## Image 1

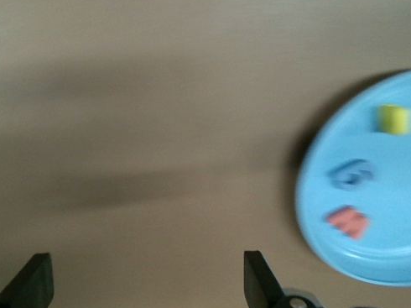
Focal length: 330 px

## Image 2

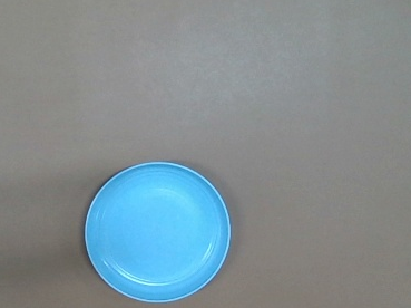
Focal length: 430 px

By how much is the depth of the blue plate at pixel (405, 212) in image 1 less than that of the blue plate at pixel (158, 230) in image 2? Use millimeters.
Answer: 313 mm
